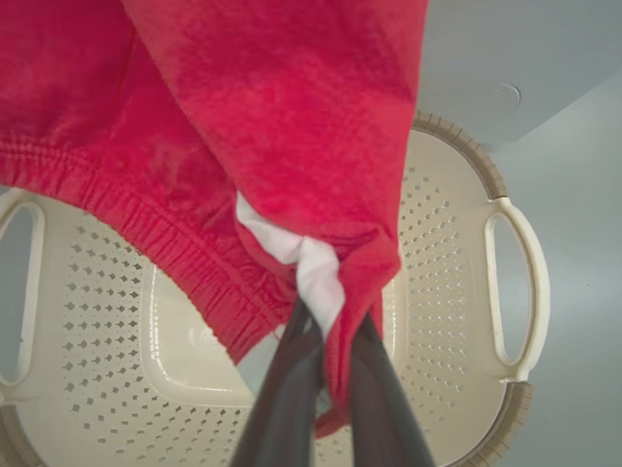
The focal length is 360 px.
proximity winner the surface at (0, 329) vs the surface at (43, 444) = The surface at (43, 444).
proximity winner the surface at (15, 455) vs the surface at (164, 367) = The surface at (15, 455).
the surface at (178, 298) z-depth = 11.0 inches.
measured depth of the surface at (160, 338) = 10.6 inches.
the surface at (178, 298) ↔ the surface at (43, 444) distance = 4.9 inches.
